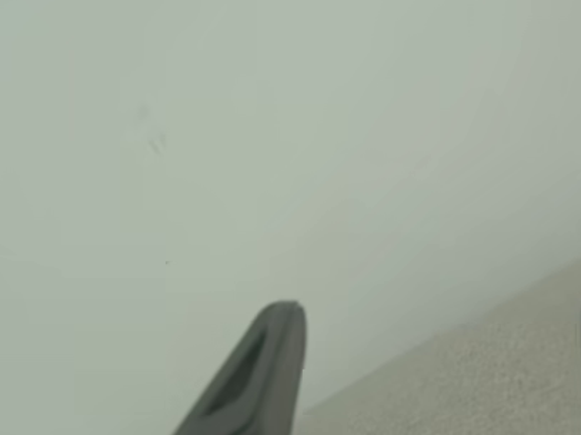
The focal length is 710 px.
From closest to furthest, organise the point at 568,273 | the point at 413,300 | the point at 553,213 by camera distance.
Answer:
the point at 568,273, the point at 553,213, the point at 413,300

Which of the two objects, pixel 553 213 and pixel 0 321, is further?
pixel 0 321

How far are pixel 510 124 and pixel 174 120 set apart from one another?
1.000ft

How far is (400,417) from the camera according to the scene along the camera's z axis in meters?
0.435

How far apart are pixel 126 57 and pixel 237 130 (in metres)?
0.113

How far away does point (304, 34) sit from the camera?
0.606m

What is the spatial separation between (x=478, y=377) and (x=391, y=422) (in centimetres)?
6.9

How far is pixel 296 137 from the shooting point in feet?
2.134

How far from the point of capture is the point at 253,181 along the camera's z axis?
68.6cm

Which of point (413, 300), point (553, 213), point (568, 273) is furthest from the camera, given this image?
point (413, 300)

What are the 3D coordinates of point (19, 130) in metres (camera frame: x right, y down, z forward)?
(-0.256, -0.082, 0.747)

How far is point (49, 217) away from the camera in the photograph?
78.8cm

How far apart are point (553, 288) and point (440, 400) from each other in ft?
0.346

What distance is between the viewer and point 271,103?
0.644 m

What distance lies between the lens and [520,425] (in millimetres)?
331

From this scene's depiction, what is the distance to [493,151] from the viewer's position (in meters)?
0.594

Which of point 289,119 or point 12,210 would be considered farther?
point 12,210

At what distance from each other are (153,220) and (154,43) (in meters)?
0.179

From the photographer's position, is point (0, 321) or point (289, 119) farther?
point (0, 321)

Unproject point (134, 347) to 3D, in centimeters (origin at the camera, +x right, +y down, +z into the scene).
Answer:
(-17.5, 14.9, 84.1)

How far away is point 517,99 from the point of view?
1.858 feet

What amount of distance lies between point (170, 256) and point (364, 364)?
0.231 m

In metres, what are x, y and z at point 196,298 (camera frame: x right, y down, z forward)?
(-0.098, 0.087, 0.776)
